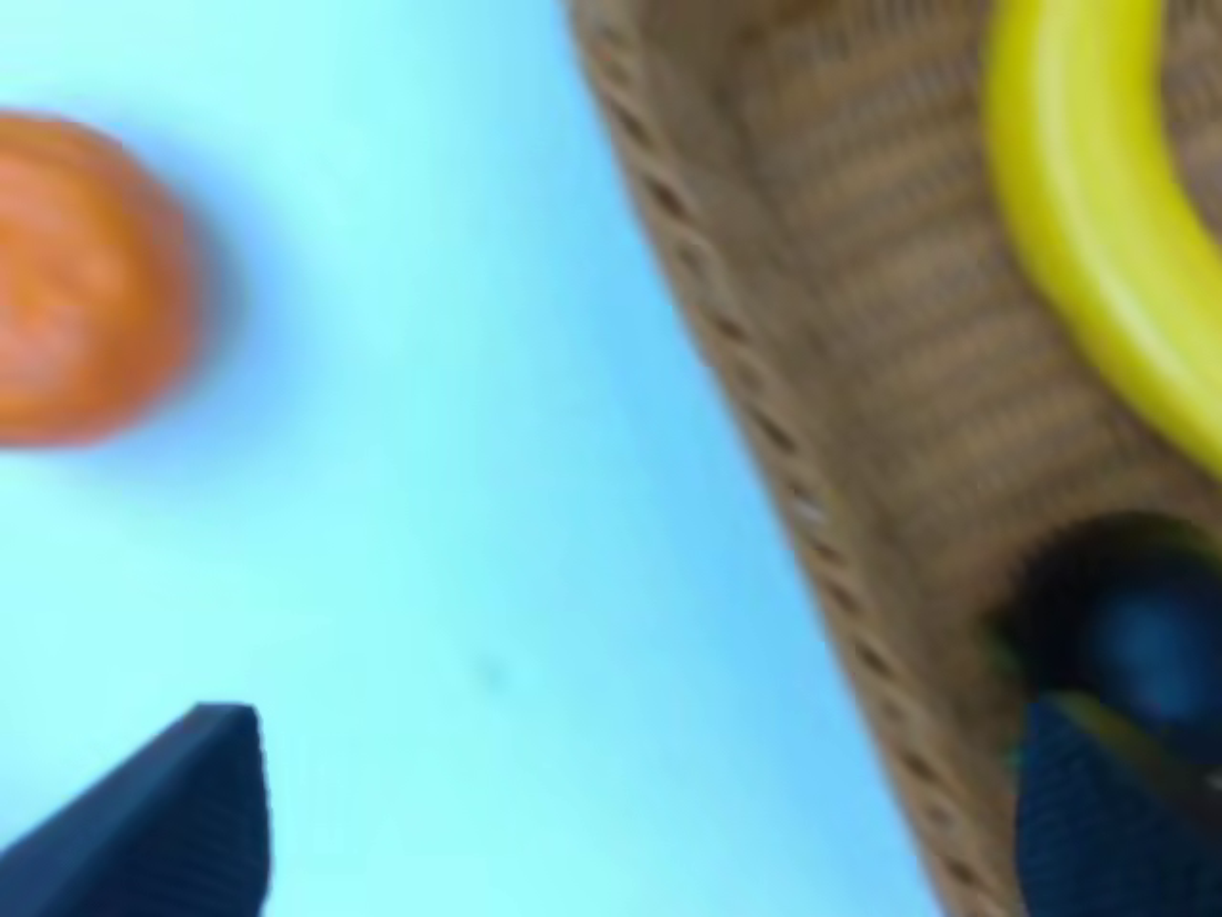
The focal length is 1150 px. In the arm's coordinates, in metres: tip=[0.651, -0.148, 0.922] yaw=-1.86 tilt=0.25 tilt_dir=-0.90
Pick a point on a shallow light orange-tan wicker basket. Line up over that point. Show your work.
Shallow light orange-tan wicker basket: pixel (930, 428)
Spot straight below the gripper: (523, 448)
Offset right in the picture ≈ 0.104 m
Offset up in the picture ≈ 0.006 m
Picture right, in the arm's axes = (cos(yaw), sin(yaw)) = (cos(-1.86), sin(-1.86)) = (-0.285, -0.958)
Picture up, in the arm's axes = (-sin(yaw), cos(yaw)) = (0.958, -0.285)
Move = offset right × picture right + offset up × picture up = 0.104 × (-0.285, -0.958) + 0.006 × (0.958, -0.285) = (-0.024, -0.101) m
Target = tip + move = (0.651, -0.148) + (-0.024, -0.101) = (0.627, -0.249) m
Length of the move = √((-0.024)² + (-0.101)²) = 0.104 m
Lined up before moving (within 0.02 m)? 0.104 ≥ 0.02, so no
